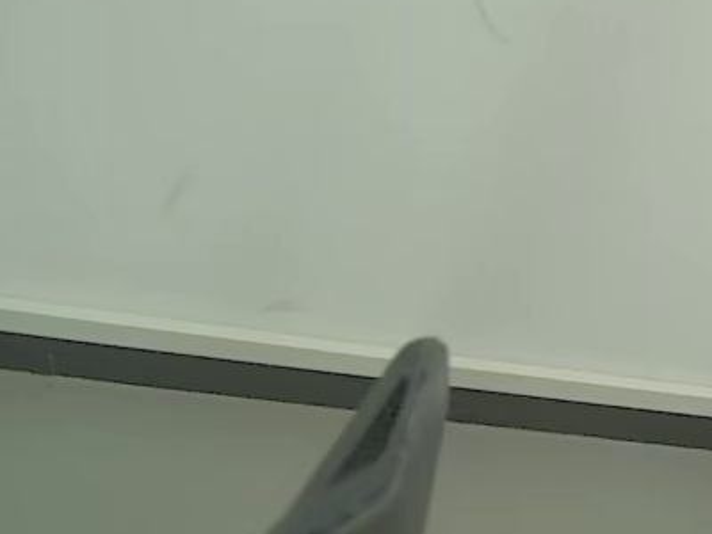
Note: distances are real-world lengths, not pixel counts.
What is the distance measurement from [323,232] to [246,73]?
13.0 centimetres

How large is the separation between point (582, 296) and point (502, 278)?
0.231 ft

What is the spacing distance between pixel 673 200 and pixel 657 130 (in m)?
0.061

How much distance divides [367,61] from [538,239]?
0.188 m

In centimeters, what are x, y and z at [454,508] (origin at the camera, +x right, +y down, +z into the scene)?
(7.9, 19.9, 70.7)

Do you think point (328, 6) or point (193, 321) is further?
point (193, 321)

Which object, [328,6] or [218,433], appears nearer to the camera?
[328,6]

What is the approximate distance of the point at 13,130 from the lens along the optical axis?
701 mm

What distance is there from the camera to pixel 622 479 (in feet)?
2.451

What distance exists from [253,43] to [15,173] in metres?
0.208

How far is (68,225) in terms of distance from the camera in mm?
732

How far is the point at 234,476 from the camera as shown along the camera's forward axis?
72.5cm

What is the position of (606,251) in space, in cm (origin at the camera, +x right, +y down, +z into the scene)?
(20.3, -1.4, 69.1)

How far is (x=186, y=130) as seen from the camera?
684 millimetres

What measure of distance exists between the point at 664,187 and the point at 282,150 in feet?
0.959

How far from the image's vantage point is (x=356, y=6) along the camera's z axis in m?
0.624

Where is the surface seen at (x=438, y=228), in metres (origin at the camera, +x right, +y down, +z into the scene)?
(0.066, -0.031, 0.697)

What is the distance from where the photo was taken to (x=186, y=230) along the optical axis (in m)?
0.725

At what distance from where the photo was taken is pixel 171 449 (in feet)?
2.448

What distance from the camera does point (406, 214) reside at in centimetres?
69.6
